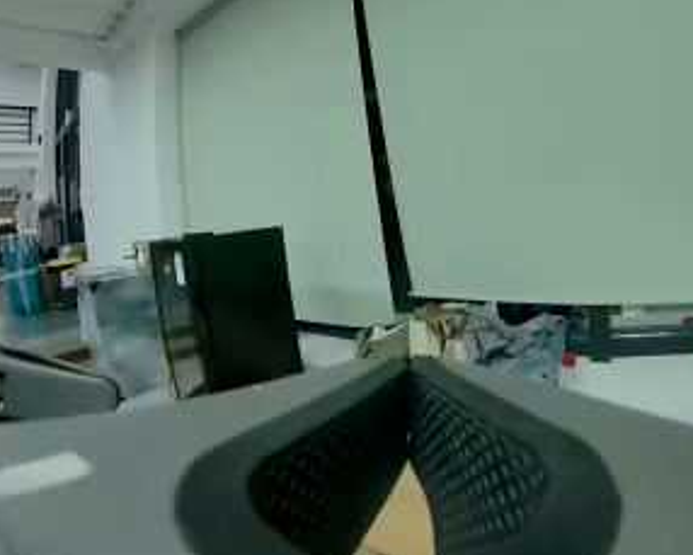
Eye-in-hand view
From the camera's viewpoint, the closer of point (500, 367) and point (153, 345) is point (500, 367).
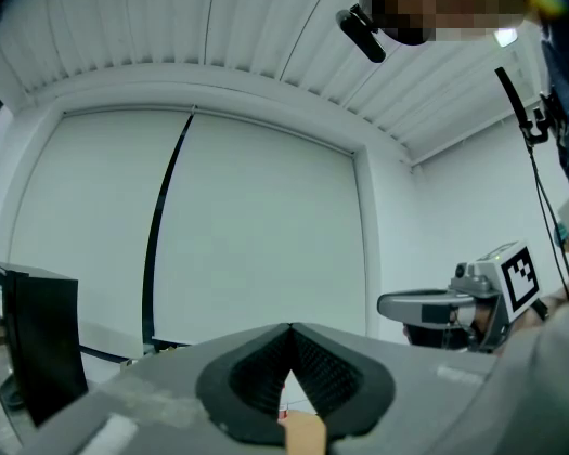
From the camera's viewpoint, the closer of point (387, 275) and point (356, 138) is point (387, 275).
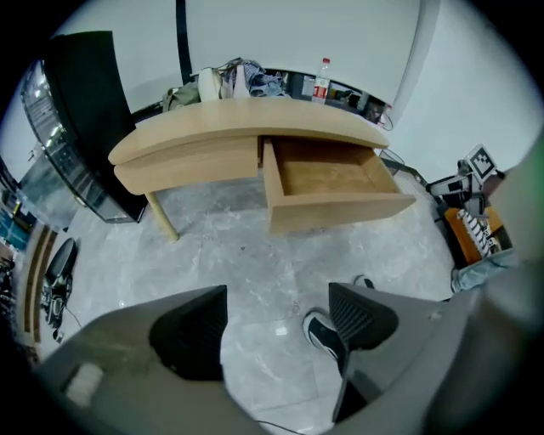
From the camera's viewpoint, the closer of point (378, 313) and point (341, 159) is point (378, 313).
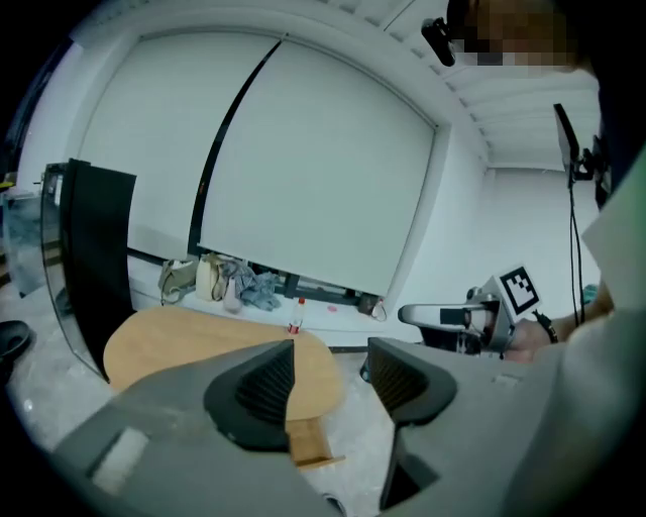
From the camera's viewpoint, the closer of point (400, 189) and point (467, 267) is point (400, 189).
